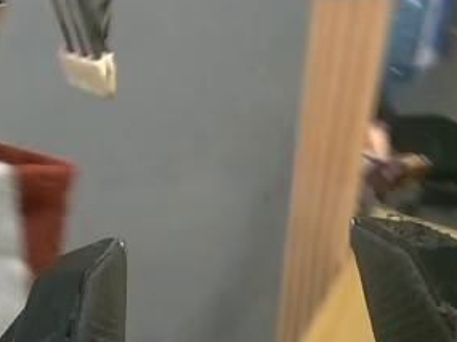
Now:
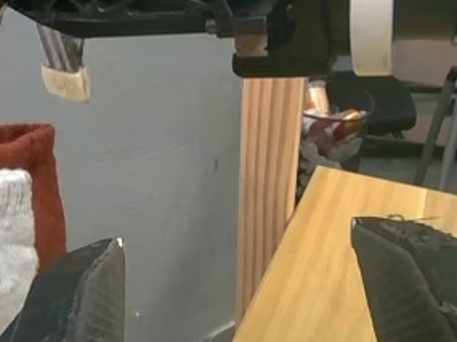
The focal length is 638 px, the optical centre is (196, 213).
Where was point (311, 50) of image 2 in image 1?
moved
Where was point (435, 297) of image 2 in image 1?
on the gripper
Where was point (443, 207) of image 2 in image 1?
out of view
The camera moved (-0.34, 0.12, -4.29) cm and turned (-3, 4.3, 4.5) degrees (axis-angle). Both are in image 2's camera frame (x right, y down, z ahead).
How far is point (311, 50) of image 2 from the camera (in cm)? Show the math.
In image 1: it moved, so can't triangulate
Estimated depth ≈ 17.6 cm
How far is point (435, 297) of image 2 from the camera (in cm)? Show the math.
In image 1: it moves with the camera, so can't triangulate
Estimated depth ≈ 7.4 cm
